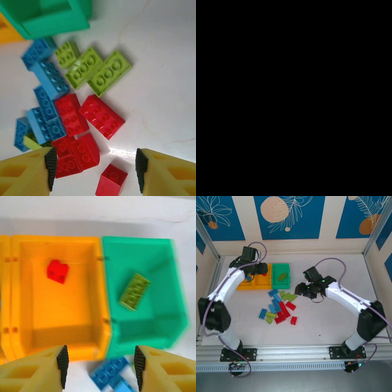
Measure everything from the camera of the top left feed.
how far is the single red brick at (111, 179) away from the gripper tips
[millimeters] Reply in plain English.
From the end effector fingertips to the single red brick at (111, 179) it is 153 millimeters.
